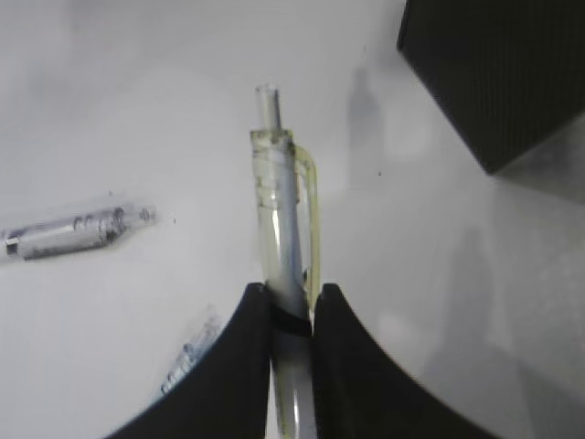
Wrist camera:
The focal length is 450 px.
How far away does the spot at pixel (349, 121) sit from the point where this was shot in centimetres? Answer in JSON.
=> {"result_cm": 20.4}
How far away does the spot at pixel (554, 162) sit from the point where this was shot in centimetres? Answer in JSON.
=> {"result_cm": 19.3}
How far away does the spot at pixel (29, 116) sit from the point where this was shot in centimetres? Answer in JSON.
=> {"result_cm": 22.3}
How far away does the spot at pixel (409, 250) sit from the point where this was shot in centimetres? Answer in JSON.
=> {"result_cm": 19.3}
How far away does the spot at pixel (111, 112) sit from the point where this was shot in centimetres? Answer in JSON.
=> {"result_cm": 21.8}
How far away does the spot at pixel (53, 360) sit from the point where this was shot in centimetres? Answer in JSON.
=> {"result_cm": 20.2}
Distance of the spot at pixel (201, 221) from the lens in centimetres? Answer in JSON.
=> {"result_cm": 20.5}
